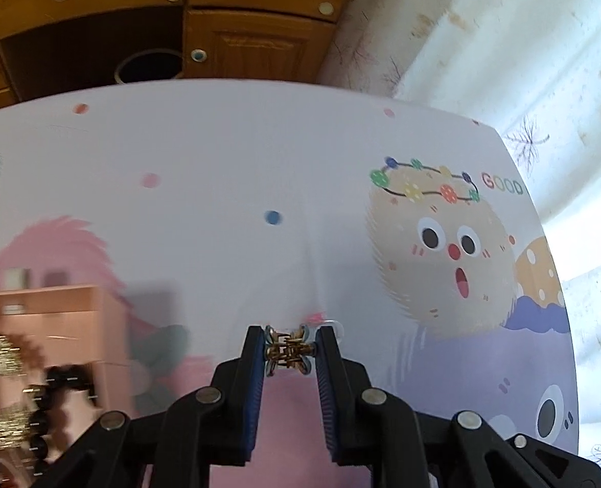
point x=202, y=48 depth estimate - 60 centimetres
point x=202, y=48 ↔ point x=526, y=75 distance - 64 centimetres
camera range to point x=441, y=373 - 20 centimetres
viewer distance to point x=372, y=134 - 27 centimetres
